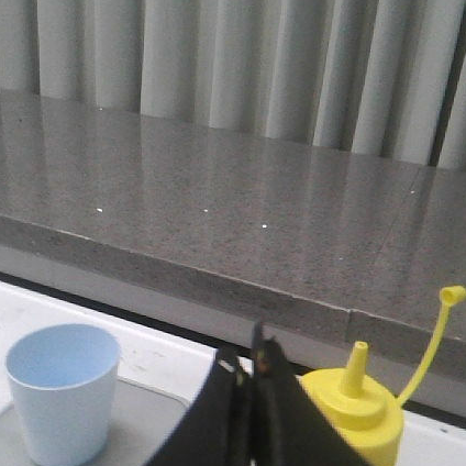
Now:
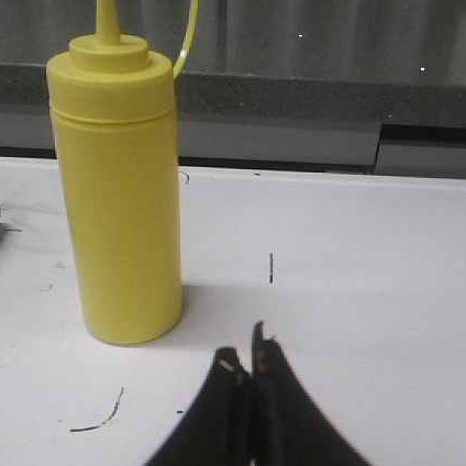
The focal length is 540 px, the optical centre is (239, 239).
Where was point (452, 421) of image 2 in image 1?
out of view
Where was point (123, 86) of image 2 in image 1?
[360, 443]
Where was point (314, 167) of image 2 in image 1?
out of view
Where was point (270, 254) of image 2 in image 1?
out of view
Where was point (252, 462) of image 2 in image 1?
on the gripper
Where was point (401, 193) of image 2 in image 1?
out of view
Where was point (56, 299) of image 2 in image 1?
out of view
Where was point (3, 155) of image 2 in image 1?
[207, 343]
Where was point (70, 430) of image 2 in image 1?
out of view
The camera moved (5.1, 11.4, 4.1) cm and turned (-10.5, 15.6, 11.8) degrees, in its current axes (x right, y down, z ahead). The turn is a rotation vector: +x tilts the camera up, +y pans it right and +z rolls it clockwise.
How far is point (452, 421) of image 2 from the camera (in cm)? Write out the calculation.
In image 1: out of view, so can't triangulate
Estimated depth ≈ 29.2 cm
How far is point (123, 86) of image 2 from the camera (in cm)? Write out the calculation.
In image 1: (360, 443)
Lens distortion: small
Without the rotation = (360, 443) rotated by (10.5, -15.6, -11.8) degrees = (236, 320)
Parallax in y = 320 − 86 = 234 px
Pixels from centre = 320 − 239 = 81 px
Depth = (focal length × move down − pixels from centre × move ahead) / parallax = (540 × 11.4 − 81 × 4.1) / 234 = (6156 − 332.1) / 234 = 5823.9 / 234 = 24.9 cm
